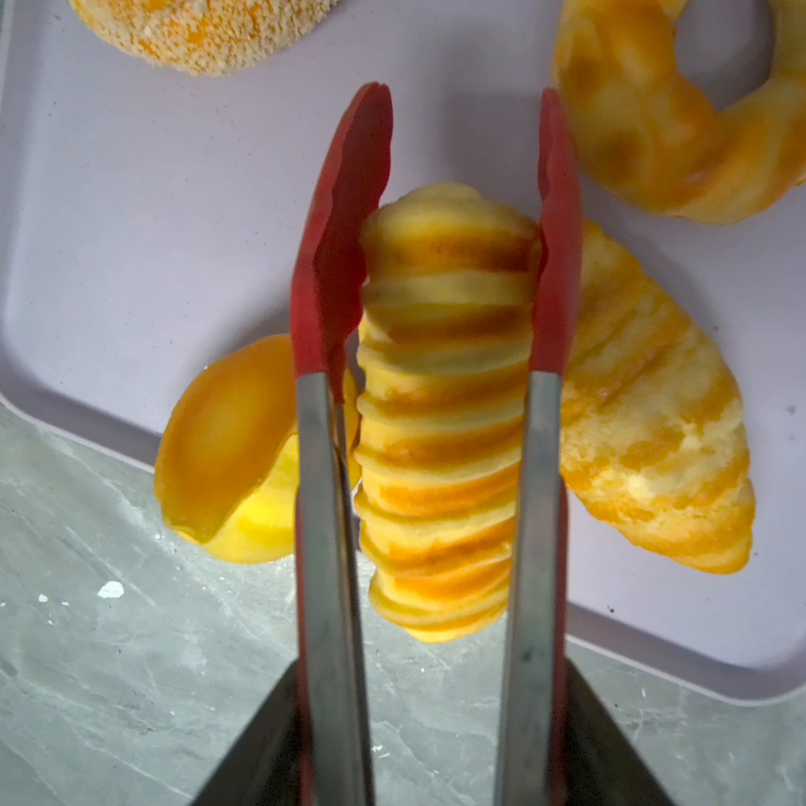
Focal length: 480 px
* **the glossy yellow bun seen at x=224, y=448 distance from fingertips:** 9 cm.
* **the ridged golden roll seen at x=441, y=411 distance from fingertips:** 6 cm.
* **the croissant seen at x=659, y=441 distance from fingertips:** 10 cm.
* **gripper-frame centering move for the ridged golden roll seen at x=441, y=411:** Right 1 cm; up 3 cm.
